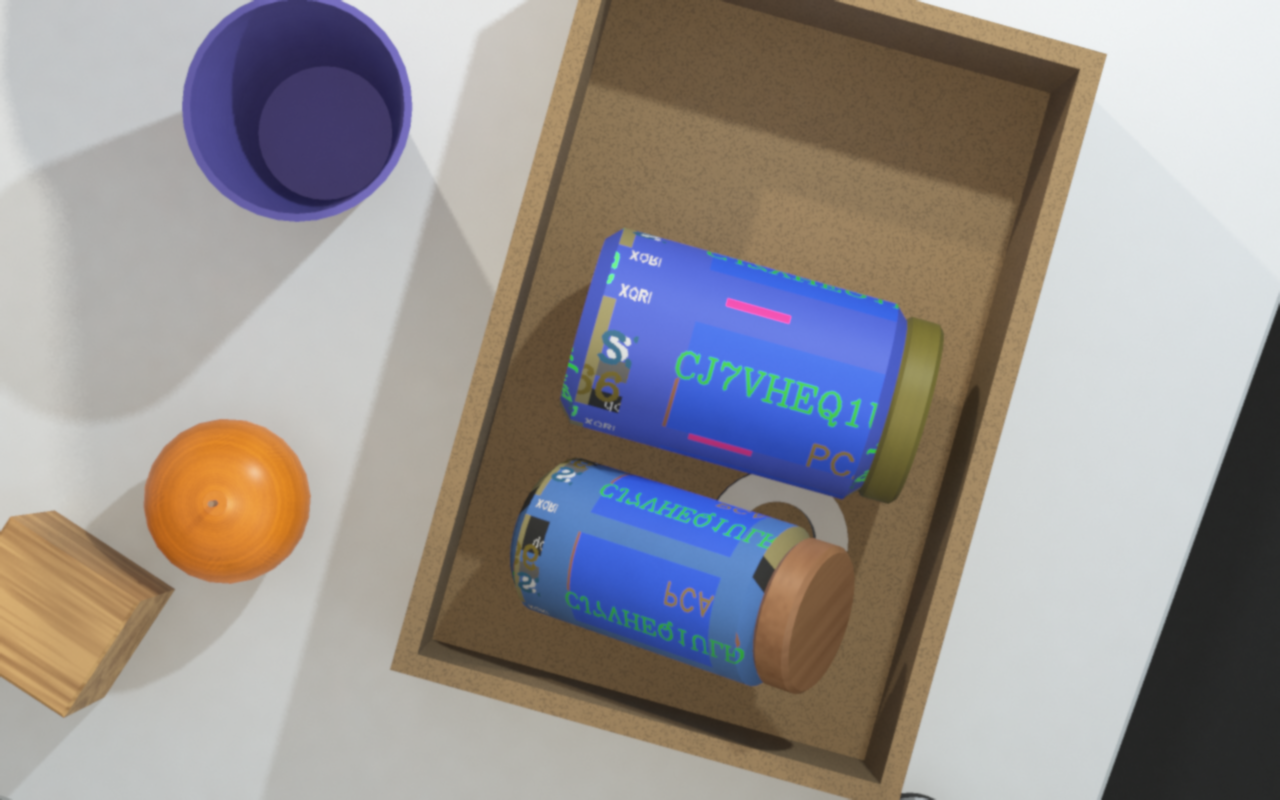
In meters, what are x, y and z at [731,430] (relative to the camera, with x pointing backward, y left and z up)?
(-0.994, -0.035, -0.012)

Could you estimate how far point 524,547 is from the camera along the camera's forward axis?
3.301ft

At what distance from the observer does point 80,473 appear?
1.067m

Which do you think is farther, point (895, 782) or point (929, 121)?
point (929, 121)

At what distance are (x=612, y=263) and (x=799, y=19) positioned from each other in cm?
14.3

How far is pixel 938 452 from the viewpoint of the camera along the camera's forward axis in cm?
106.4

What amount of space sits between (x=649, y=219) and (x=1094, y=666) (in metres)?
0.258

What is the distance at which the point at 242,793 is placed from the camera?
1.066 meters

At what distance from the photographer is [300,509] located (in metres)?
1.026

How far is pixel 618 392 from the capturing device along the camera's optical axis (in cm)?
99.3

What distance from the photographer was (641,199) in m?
1.066

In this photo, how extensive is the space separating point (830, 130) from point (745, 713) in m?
0.241

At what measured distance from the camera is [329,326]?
1068 mm

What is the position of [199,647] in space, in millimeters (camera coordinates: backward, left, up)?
(-1067, 180, -101)

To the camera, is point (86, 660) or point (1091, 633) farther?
point (1091, 633)

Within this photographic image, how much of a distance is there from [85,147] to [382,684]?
0.252m

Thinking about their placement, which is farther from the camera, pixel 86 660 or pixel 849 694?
pixel 849 694
